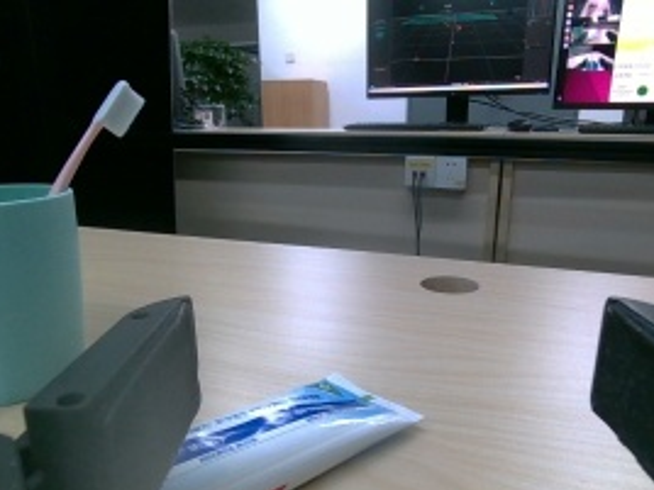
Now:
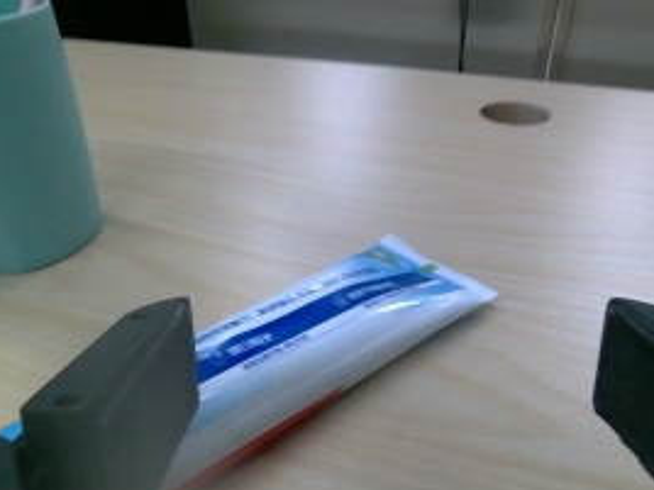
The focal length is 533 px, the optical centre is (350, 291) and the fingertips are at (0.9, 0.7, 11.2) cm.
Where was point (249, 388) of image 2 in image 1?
[204, 477]
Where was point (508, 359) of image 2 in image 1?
[431, 468]
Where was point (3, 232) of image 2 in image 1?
out of view
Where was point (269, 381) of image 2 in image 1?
[221, 472]
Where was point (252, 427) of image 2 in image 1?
out of view
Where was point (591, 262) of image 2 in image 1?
[507, 394]
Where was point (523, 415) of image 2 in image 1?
out of view
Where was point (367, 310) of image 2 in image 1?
[309, 423]
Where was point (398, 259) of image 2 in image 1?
[341, 391]
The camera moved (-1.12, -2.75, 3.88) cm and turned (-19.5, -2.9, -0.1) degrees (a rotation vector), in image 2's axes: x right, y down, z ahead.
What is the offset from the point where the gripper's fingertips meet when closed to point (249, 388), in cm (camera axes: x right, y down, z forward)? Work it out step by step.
In image 1: (204, 477)
Lens distortion: small
With the camera's turn undone = (204, 477) rotated by (19.5, 2.9, 0.1) degrees = (240, 287)
Disparity in y = 287 - 388 = -101 px
Pixels from centre = 287 - 291 = -4 px
Depth = (focal length * move down - pixels from centre * move ahead) / disparity = (533 * (-2.75) - (-4) * 3.88) / (-101) = (-1465.75 - (-15.52)) / (-101) = -1450.23 / (-101) = 14.4 cm
Right of the camera = (x - centre x) * depth / focal length = (249 - 350) * 14.4 / 533 = -2.7 cm
Down from the camera = (y - centre y) * depth / focal length = (388 - 291) * 14.4 / 533 = 2.6 cm
Offset = (right, down, depth) - fingertips = (-2.7, 2.6, 14.4) - (0.9, 0.7, 11.2) = (-3.6, 1.9, 3.2) cm
Between the fingers? no
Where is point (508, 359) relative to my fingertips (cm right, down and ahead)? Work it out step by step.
In image 1: (431, 468)
Lens distortion: small
With the camera's turn undone = (431, 468) rotated by (19.5, 2.9, 0.1) degrees = (454, 281)
Disparity in y = 281 - 359 = -78 px
Pixels from centre = 281 - 291 = -10 px
Depth = (focal length * move down - pixels from centre * move ahead) / disparity = (533 * (-2.75) - (-10) * 3.88) / (-78) = (-1465.75 - (-38.8)) / (-78) = -1426.95 / (-78) = 18.3 cm
Right of the camera = (x - centre x) * depth / focal length = (508 - 350) * 18.3 / 533 = 5.4 cm
Down from the camera = (y - centre y) * depth / focal length = (359 - 291) * 18.3 / 533 = 2.3 cm
Offset = (right, down, depth) - fingertips = (5.4, 2.3, 18.3) - (0.9, 0.7, 11.2) = (4.5, 1.6, 7.1) cm
Between the fingers? no
